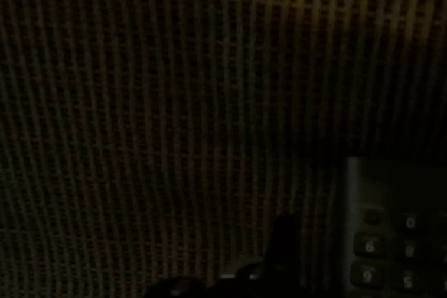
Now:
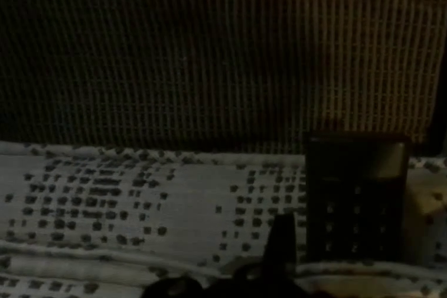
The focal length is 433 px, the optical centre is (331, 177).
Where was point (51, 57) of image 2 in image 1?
[0, 231]
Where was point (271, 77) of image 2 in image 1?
[307, 282]
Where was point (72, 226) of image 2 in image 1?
out of view
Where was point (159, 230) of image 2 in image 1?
out of view
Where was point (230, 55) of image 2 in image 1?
[251, 249]
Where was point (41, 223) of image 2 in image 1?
out of view
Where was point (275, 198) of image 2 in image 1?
out of view
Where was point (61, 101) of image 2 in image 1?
[7, 288]
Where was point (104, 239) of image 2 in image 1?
out of view
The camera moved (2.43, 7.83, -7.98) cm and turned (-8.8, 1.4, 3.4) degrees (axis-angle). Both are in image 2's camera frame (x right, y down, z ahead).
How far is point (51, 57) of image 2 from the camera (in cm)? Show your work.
In image 1: (0, 231)
Lens distortion: small
Without the rotation = (0, 231) rotated by (8.8, -1.4, -3.4) degrees = (-11, 185)
Shift in y = 185 - 57 = 128 px
Pixels from centre = 185 - 177 = 8 px
Depth = (focal length * move down - pixels from centre * move ahead) / shift = (433 * 7.83 - 8 * (-7.98)) / 128 = (3390.39 - (-63.84)) / 128 = 3454.23 / 128 = 27.0 cm
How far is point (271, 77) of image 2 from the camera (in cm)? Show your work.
In image 1: (307, 282)
Lens distortion: small
Without the rotation = (307, 282) rotated by (8.8, -1.4, -3.4) degrees = (301, 215)
Shift in y = 215 - 77 = 138 px
Pixels from centre = 215 - 177 = 38 px
Depth = (focal length * move down - pixels from centre * move ahead) / shift = (433 * 7.83 - 38 * (-7.98)) / 138 = (3390.39 - (-303.24)) / 138 = 3693.63 / 138 = 26.8 cm
